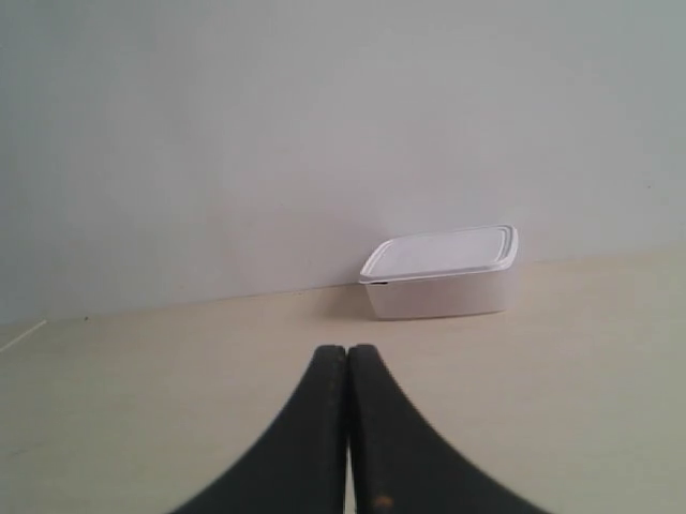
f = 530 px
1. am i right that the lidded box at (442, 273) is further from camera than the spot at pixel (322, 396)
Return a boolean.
true
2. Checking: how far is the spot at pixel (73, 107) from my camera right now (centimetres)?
82.4
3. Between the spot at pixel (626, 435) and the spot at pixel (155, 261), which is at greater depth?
spot at pixel (155, 261)
